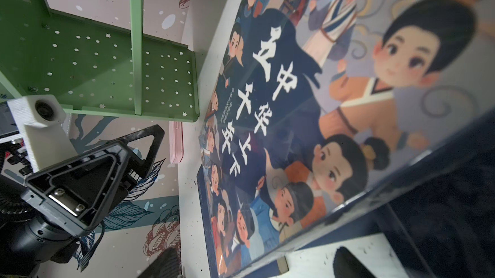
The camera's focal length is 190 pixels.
<question>From what the wrist cam shows, up or down to be dead-on the colourful cartoon book at pixel <359, 71>?
(a) up
(b) down</question>
<answer>a</answer>
<question>Which way is the colourful cartoon book at pixel <359, 71> from the fingertips, left or right, and how far?
(a) right: 39 millimetres
(b) left: 39 millimetres</question>
<answer>a</answer>
<question>From the tips of the fingers, how far forward along the approach axis is the colourful cartoon book at pixel <359, 71>? I need it in mm.</question>
<answer>12 millimetres</answer>
